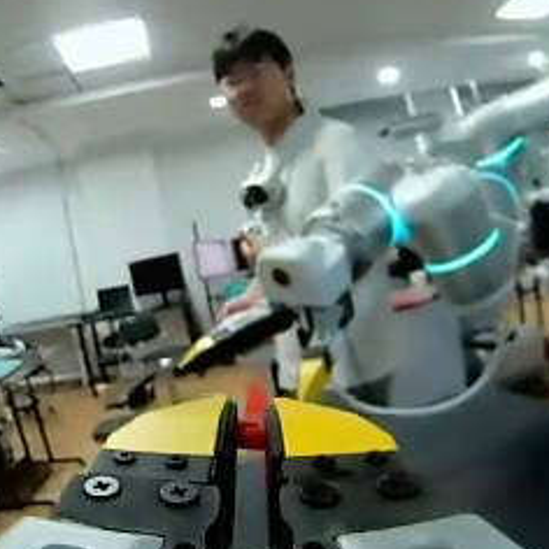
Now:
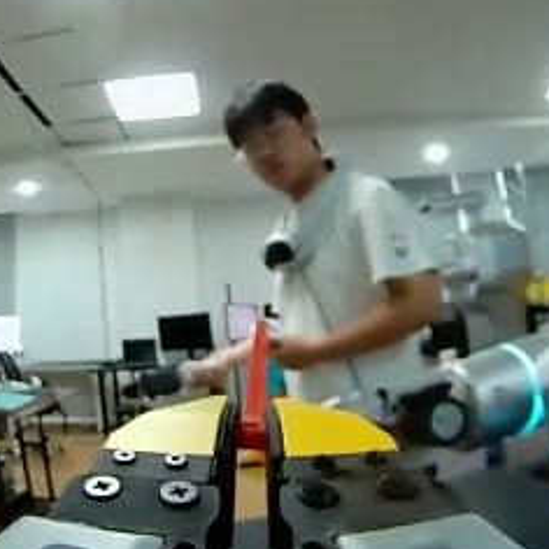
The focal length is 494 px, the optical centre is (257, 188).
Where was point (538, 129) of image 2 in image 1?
[490, 46]
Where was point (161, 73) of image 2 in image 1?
[110, 21]
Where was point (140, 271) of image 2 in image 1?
[106, 219]
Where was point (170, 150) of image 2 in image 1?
[124, 95]
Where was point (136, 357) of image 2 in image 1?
[111, 305]
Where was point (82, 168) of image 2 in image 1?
[38, 124]
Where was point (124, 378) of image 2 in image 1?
[103, 328]
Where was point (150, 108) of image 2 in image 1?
[100, 56]
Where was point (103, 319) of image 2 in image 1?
[75, 272]
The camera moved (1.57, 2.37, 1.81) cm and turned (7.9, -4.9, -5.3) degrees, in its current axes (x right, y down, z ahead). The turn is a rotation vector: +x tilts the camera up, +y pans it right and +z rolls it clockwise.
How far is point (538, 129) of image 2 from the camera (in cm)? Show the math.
Match in image 1: (490, 46)
Lens distortion: too large to triangulate
Depth ≈ 441.2 cm
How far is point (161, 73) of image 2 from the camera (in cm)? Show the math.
Match in image 1: (110, 21)
Lens distortion: too large to triangulate
Depth ≈ 297.7 cm
